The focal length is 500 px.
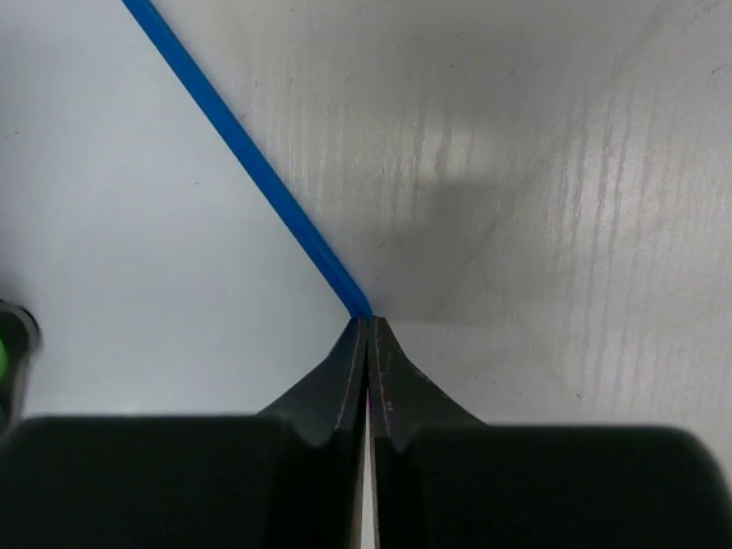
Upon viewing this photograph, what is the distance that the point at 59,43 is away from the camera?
0.162 metres

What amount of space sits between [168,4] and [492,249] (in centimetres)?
12.3

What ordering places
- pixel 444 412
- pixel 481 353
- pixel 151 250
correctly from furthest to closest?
1. pixel 151 250
2. pixel 481 353
3. pixel 444 412

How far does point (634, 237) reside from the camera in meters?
0.131

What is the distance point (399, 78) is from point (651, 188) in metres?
0.073

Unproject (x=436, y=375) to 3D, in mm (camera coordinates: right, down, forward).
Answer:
(22, 32, 156)

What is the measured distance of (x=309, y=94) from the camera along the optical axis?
14.5cm

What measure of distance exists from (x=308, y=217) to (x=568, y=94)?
0.081 m

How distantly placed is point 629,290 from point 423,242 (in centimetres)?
5.8

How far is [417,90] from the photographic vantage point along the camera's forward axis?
5.41 inches

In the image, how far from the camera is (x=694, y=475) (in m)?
0.031

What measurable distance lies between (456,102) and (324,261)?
0.060 m

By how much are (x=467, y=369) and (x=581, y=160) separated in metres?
0.069

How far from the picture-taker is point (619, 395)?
0.142m

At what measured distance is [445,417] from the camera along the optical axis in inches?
3.10

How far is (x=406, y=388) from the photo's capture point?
3.66 inches

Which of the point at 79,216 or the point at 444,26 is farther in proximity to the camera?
the point at 79,216

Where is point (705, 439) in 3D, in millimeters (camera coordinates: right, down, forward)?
(97, 47, 139)

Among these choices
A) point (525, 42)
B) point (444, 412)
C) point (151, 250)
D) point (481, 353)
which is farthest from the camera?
point (151, 250)

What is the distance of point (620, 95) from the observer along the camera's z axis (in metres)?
0.125

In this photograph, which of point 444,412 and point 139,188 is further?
point 139,188

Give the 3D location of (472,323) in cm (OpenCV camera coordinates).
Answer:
(3.2, 1.5, 14.9)

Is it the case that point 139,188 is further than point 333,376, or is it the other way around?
point 139,188
